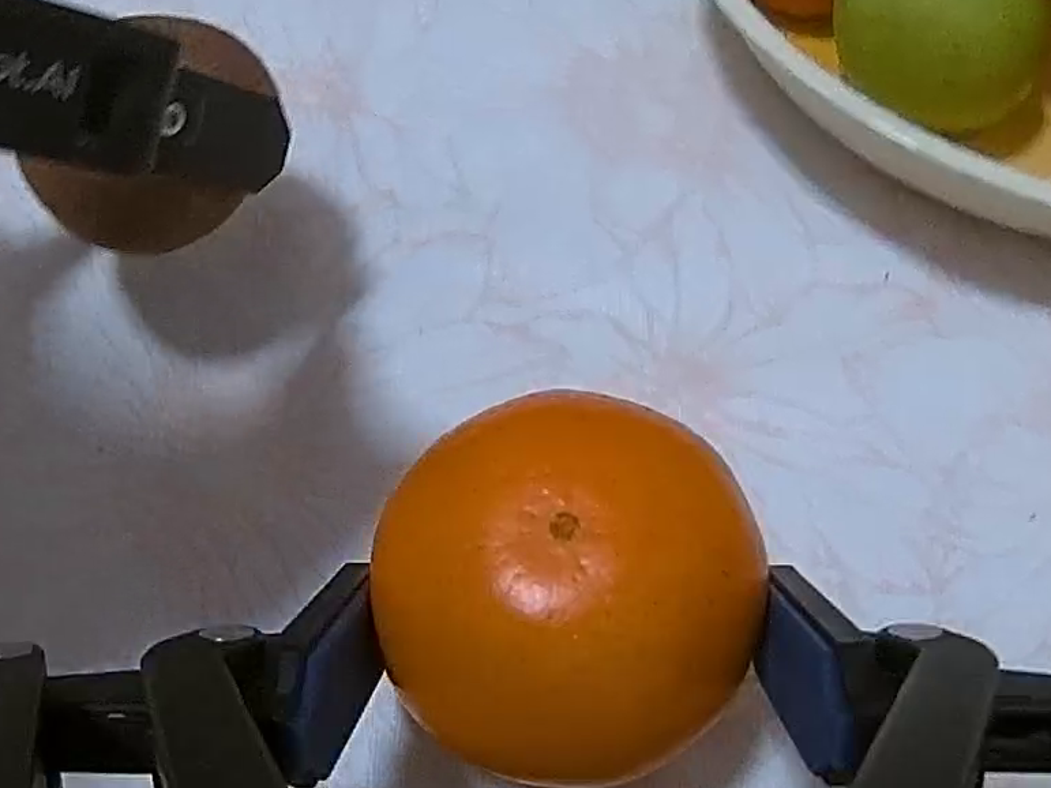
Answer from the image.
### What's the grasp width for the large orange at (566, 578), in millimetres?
Measured across, the large orange at (566, 578) comes to 49 mm.

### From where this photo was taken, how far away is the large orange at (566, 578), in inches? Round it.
The depth of the large orange at (566, 578) is 5 in.

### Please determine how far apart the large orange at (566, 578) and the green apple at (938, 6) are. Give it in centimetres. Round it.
Straight-line distance, the large orange at (566, 578) to the green apple at (938, 6): 16 cm.

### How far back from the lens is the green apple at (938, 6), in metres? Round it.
The distance from the camera to the green apple at (938, 6) is 0.21 m.

